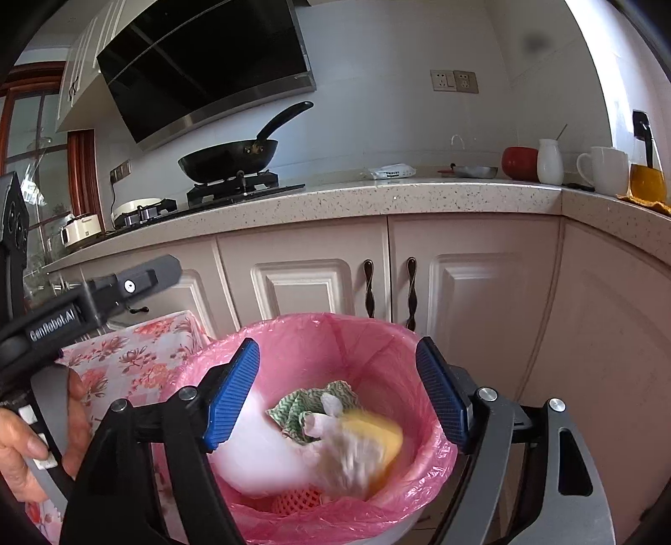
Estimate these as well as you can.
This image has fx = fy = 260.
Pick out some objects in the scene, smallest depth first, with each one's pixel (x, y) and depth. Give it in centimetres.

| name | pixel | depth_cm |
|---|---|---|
| pink lined trash bin | [376, 358] | 26.9 |
| green patterned cloth | [289, 413] | 27.6 |
| red bowl | [519, 163] | 51.8 |
| black frying pan | [219, 162] | 57.4 |
| black gas stove | [201, 197] | 63.1 |
| white plastic packet | [397, 170] | 71.4 |

